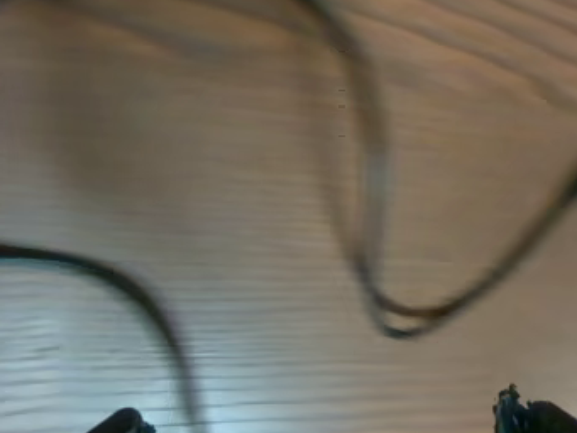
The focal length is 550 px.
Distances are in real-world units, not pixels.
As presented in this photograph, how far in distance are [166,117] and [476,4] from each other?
5.57 inches

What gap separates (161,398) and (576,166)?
0.224 m

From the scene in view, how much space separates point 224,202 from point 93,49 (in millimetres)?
70

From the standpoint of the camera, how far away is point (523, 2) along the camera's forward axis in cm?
24.4

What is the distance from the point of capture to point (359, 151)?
0.760 ft

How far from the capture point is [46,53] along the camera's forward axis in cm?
19.3

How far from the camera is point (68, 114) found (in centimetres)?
19.7

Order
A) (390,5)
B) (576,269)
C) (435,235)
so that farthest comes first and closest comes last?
1. (576,269)
2. (435,235)
3. (390,5)

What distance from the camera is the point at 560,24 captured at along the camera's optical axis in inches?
9.94

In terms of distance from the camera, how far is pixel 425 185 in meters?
0.243

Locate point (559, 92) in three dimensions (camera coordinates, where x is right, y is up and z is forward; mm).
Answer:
(131, 60, 258)

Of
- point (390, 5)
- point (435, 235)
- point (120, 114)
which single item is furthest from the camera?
point (435, 235)

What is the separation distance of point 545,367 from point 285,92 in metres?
0.202

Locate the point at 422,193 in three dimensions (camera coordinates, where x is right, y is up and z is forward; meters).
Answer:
(0.060, 0.010, 0.243)

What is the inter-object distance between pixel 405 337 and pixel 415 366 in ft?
0.055

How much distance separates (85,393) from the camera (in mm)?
213

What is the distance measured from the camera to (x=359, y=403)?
25.0 centimetres

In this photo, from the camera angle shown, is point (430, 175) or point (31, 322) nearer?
point (31, 322)

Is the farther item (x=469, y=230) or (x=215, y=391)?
(x=469, y=230)

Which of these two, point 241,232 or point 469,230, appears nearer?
point 241,232

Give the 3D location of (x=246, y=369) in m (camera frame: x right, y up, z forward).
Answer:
(-0.017, -0.065, 0.231)

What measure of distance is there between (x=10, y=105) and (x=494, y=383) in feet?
0.813

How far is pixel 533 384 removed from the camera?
0.925 ft
